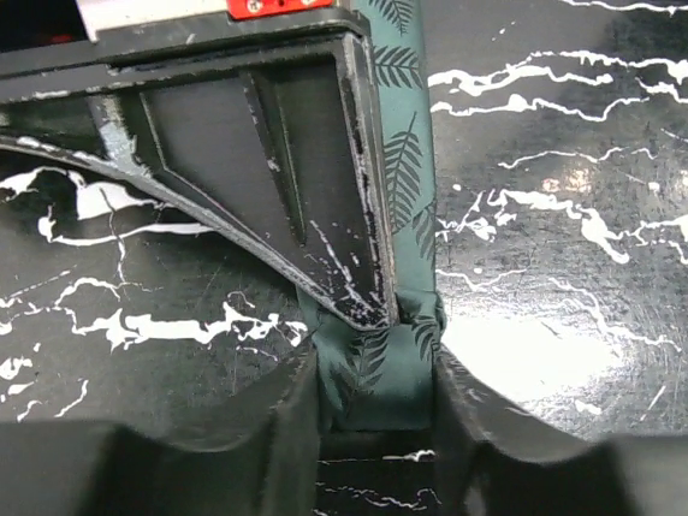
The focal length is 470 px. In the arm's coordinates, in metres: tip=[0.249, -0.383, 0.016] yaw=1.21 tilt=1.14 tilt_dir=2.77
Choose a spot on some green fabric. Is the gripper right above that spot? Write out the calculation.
Green fabric: pixel (375, 373)
Going straight down, the gripper lands at: (380, 353)
Error right in the image ≈ -0.001 m
Error up in the image ≈ -0.008 m
Image right, in the arm's axes = (cos(yaw), sin(yaw)) = (cos(1.21), sin(1.21)) = (0.353, 0.936)
Image up, in the arm's axes = (-sin(yaw), cos(yaw)) = (-0.936, 0.353)
Move = error right * image right + error up * image up = -0.001 * (0.353, 0.936) + (-0.008) * (-0.936, 0.353) = (0.007, -0.004) m
Target = tip + move = (0.249, -0.383) + (0.007, -0.004) = (0.256, -0.387) m
Length of the move = sqrt(0.007^2 + (-0.004)^2) = 0.008 m
Lined up (within 0.02 m)? 0.008 < 0.02, so yes
